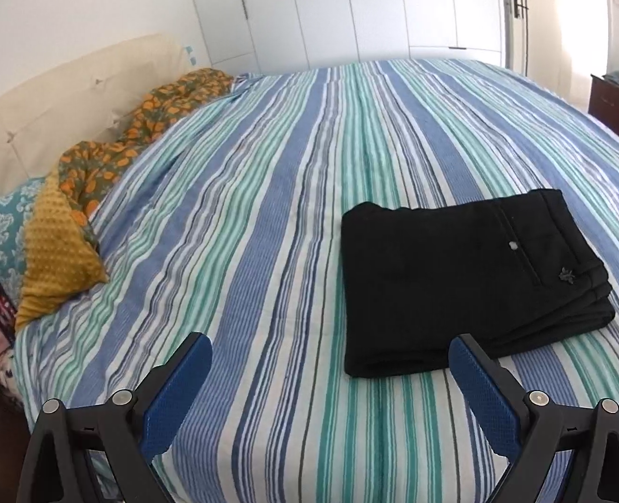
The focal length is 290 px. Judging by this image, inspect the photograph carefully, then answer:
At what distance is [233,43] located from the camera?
1.850 m

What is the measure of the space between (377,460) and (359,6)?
239.6 centimetres

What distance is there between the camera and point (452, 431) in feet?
0.604

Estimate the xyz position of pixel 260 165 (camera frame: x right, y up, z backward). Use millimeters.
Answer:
(-106, 182, -597)

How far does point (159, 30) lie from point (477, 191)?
197.1cm

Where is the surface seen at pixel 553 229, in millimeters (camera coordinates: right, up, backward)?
(291, 27, -258)

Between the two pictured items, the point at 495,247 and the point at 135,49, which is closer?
the point at 495,247

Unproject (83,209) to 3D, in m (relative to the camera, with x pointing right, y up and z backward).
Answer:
(-0.541, 0.099, -0.534)

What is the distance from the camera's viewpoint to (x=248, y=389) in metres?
0.253

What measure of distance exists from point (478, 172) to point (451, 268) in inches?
10.70

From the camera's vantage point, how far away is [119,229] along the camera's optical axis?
1.803 ft

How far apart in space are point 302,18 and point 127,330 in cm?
228.1

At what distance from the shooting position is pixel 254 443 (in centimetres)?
20.1

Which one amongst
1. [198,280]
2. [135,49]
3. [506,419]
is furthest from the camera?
[135,49]

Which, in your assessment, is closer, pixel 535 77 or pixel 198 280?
pixel 198 280

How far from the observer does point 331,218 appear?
0.437 meters

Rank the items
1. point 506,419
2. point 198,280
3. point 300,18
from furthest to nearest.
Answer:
point 300,18
point 198,280
point 506,419

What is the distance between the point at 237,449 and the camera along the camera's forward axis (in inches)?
7.81

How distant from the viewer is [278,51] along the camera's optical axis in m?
1.885

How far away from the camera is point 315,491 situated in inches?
6.62

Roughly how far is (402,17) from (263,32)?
1.061 m

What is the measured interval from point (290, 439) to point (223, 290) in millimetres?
220

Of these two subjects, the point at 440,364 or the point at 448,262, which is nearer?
the point at 440,364
